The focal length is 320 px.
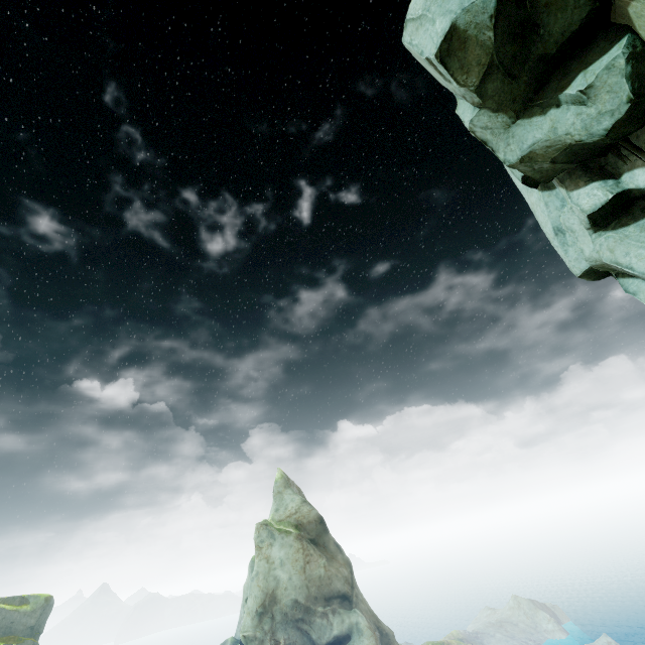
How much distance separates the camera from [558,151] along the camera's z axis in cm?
583

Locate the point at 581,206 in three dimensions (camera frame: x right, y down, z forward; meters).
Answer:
(4.94, -2.22, 6.16)

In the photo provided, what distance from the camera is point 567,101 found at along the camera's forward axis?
5258 millimetres

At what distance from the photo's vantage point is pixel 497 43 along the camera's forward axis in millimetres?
5234

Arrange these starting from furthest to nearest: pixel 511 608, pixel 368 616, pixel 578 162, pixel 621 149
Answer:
pixel 511 608 > pixel 368 616 > pixel 578 162 > pixel 621 149

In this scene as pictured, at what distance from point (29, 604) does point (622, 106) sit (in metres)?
73.0

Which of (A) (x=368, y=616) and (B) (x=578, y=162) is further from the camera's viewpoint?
(A) (x=368, y=616)

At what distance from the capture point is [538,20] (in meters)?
4.98

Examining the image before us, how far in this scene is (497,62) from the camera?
5430 millimetres

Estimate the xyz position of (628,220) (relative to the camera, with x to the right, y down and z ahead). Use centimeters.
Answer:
(559, -187, 589)

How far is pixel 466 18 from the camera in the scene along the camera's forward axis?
17.0ft

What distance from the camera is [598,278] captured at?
7.87 metres

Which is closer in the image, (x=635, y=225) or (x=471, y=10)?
(x=471, y=10)

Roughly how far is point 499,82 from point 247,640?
154 feet

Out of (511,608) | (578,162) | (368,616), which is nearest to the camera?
(578,162)

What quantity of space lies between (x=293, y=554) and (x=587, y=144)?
45.0m

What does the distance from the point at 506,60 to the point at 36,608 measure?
71.9 meters

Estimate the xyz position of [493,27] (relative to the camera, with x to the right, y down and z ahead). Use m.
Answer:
(2.70, -4.65, 5.09)

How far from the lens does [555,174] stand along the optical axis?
6590mm

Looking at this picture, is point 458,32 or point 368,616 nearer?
point 458,32

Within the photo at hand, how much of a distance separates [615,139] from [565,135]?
69 centimetres

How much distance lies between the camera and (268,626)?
111ft

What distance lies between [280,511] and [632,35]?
48.7m
